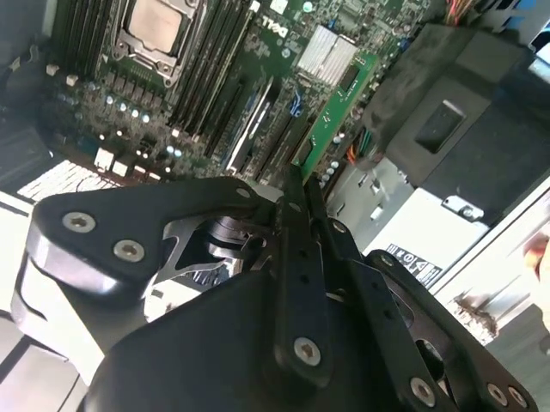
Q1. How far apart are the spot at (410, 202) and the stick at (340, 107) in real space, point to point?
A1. 11.4 cm

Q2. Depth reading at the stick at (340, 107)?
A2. 16.0 cm

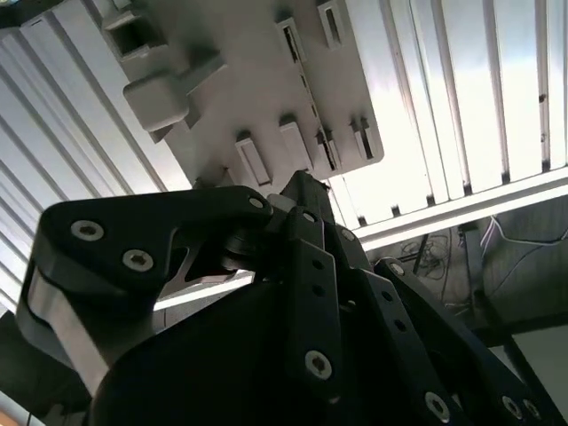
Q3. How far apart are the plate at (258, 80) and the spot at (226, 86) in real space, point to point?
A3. 3.1 cm

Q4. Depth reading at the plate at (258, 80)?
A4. 32.7 cm

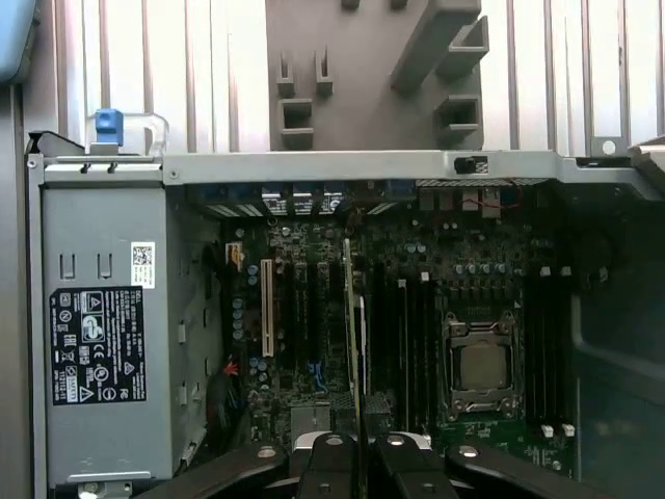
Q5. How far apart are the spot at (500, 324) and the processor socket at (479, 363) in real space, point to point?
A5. 4.1 cm

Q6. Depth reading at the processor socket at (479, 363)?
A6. 38.2 cm

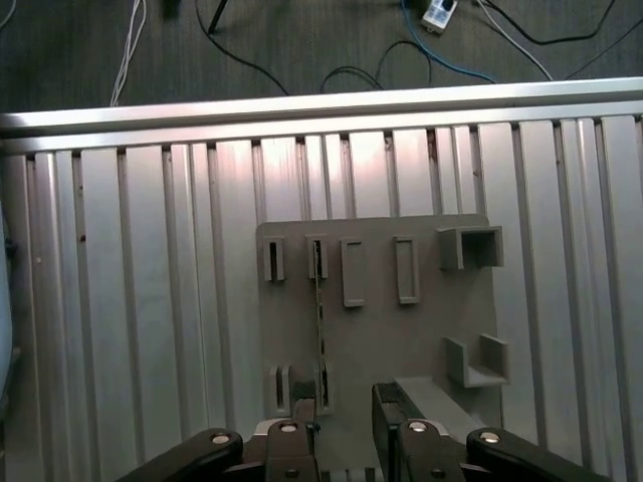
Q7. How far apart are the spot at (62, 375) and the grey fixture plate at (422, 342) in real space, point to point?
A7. 31.4 cm

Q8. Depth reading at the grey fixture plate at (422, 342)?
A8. 34.7 cm

